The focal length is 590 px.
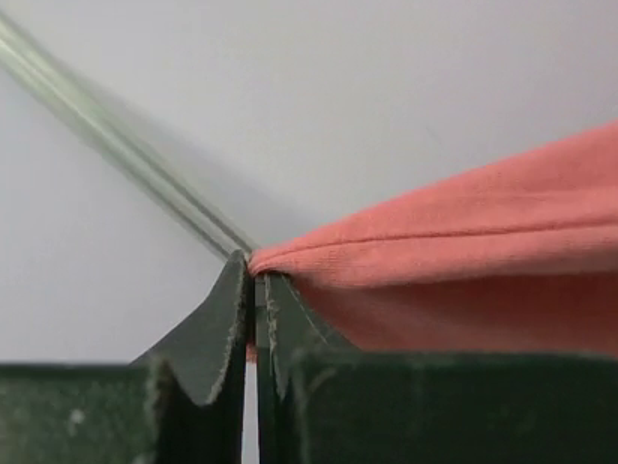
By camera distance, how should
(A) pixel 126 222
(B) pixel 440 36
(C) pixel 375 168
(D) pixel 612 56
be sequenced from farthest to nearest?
1. (A) pixel 126 222
2. (C) pixel 375 168
3. (B) pixel 440 36
4. (D) pixel 612 56

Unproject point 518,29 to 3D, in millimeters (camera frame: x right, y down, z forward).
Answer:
(148, -143, 416)

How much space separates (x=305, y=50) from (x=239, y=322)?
0.43 m

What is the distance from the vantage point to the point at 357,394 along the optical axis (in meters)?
0.03

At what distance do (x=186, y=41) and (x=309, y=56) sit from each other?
0.418ft

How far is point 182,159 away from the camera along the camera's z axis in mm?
632

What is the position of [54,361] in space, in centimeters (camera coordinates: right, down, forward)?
(-23.5, 11.9, 53.6)

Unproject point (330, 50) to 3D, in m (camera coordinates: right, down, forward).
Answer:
(0.018, -0.151, 0.483)

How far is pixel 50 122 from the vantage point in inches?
25.30

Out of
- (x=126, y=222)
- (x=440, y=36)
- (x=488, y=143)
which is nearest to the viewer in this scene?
(x=440, y=36)

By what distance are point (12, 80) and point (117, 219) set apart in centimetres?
21.1

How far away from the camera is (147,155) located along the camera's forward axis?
2.104ft

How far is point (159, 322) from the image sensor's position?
23.60 inches

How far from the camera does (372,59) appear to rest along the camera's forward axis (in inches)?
18.60

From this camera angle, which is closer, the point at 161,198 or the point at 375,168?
the point at 375,168

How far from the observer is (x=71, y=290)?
0.57 metres

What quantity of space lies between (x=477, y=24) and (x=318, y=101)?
0.15 metres

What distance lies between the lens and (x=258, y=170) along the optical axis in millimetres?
594

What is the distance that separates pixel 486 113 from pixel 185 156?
0.32 meters

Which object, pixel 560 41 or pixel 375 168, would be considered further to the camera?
pixel 375 168

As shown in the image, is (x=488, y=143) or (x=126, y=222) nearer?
(x=488, y=143)

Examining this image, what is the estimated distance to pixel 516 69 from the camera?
1.420 ft
